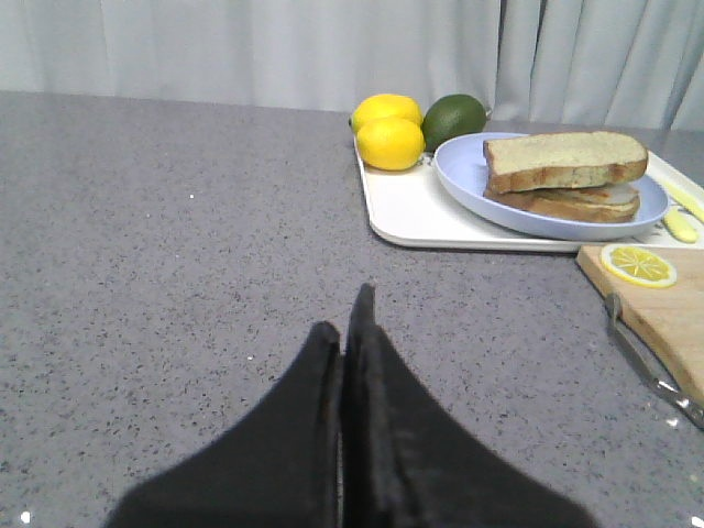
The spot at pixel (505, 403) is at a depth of 320 mm.
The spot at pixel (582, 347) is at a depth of 371 mm.
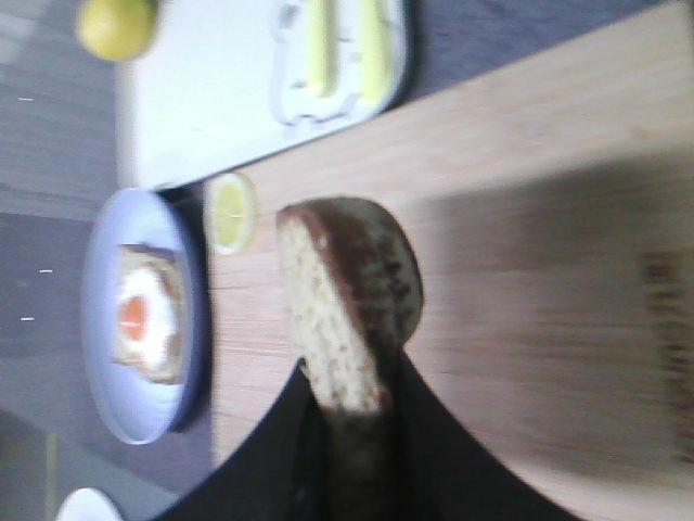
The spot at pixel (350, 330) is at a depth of 87 mm.
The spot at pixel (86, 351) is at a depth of 583 mm.
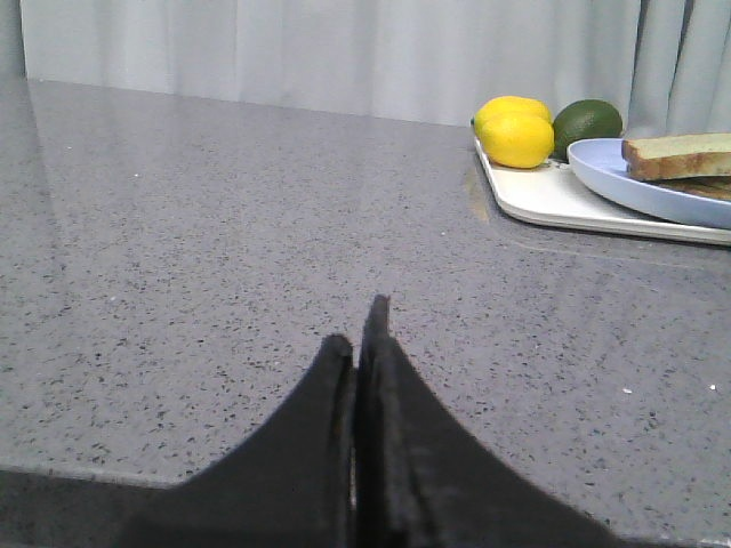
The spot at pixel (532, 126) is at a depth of 554 mm.
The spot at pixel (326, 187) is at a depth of 479 mm.
